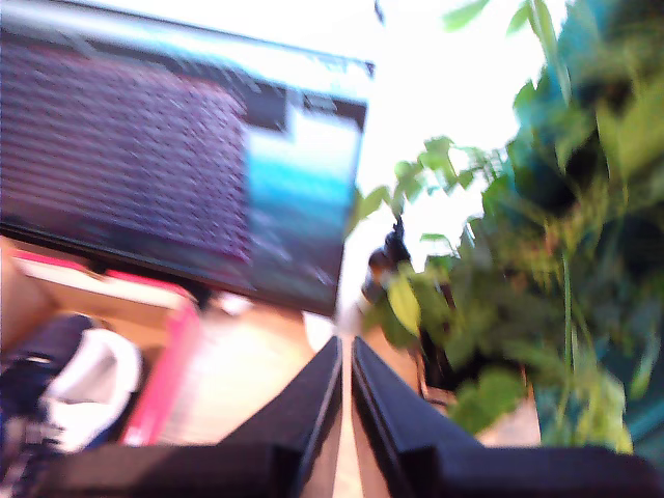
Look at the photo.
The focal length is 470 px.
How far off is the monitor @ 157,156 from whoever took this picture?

424 mm

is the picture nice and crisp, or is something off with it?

it's pretty blurry, and the background is washed out and overexposed.

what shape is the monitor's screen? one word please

rectangular

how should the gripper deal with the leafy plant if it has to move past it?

go slowly and nudge the leaves aside gently so the stems don't snap or snag.

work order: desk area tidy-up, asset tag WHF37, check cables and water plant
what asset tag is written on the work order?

the asset tag on it is WHF37.

